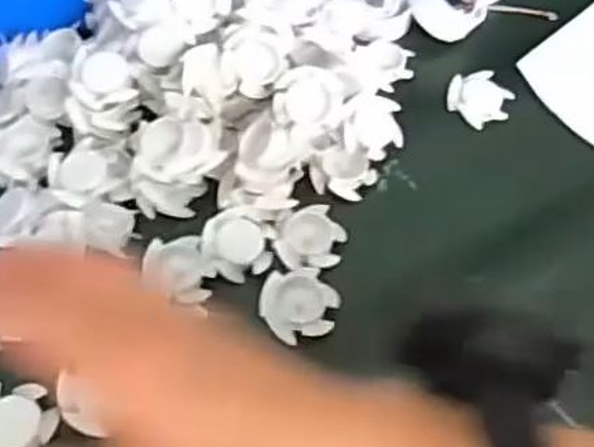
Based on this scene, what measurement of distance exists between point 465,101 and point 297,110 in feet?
0.428

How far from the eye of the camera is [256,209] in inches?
18.00

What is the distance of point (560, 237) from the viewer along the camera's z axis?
0.530m

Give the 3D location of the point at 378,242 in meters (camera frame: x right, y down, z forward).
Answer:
(0.059, 0.012, 0.566)

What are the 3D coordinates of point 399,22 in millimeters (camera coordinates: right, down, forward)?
(74, -145, 548)

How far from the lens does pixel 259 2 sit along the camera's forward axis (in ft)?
1.558

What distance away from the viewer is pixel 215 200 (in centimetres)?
47.4

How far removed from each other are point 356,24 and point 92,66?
0.184 metres

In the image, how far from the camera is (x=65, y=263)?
27.3cm

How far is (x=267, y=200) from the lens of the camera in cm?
44.9

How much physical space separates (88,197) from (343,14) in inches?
8.34

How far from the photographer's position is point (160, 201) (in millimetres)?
452

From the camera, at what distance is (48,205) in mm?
450

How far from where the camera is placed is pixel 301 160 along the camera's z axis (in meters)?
0.458

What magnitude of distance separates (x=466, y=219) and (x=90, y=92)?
0.876ft

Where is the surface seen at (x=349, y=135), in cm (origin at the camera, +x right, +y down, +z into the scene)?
(3.2, -5.4, 47.2)

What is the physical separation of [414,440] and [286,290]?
0.198 metres
